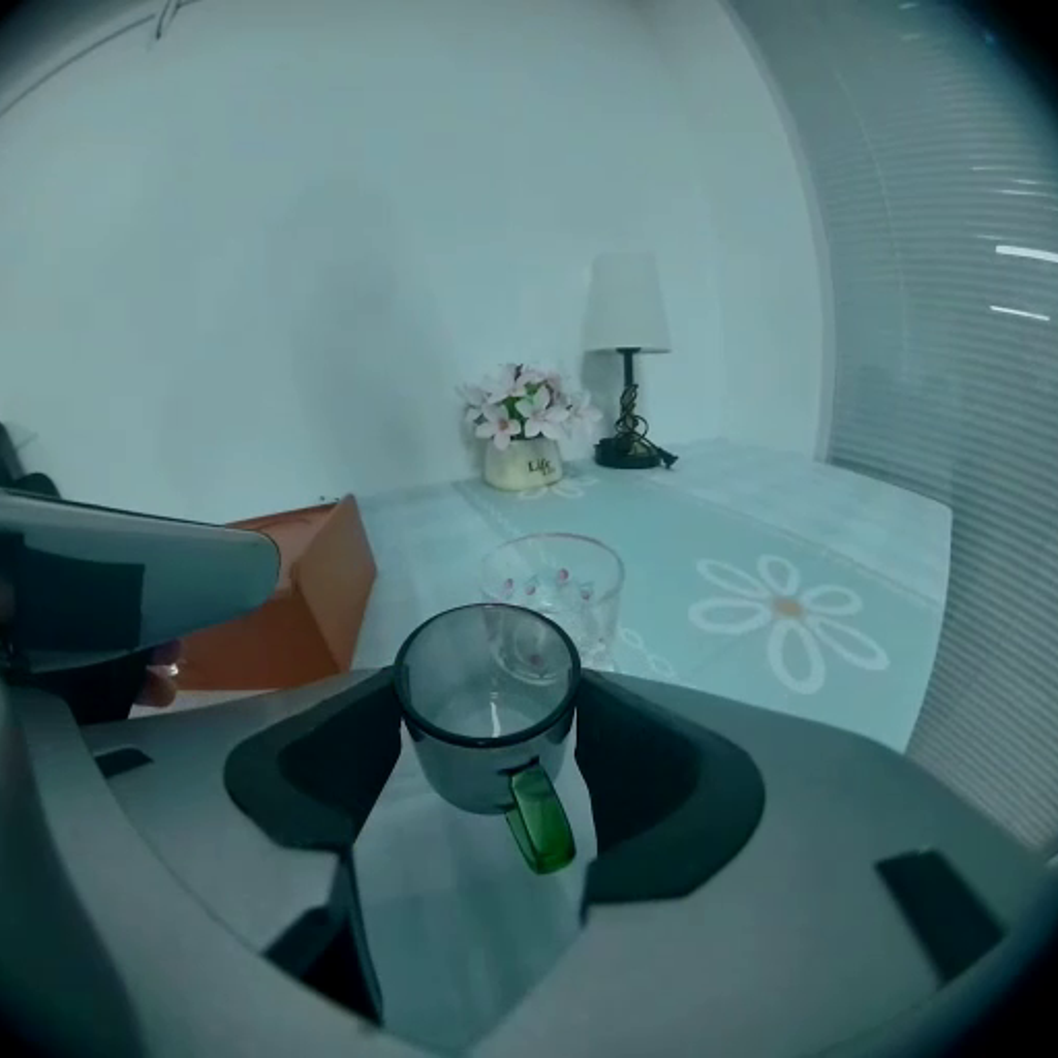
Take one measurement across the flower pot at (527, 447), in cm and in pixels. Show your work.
Physical span ≈ 12.2 cm
Opposite edges: (482, 463), (561, 463)
Span in pixels = 561 - 482 = 79 px
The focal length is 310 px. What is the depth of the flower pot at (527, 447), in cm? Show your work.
Depth = focal length × physical span / span in pixels = 310 × 12.2 / 79 = 47.9 cm
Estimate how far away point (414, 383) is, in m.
0.478
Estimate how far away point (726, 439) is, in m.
0.708
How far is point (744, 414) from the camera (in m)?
0.644
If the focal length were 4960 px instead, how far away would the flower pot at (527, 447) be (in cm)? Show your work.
Depth = focal length × physical span / span in pixels = 4960 × 12.2 / 79 = 766.0 cm
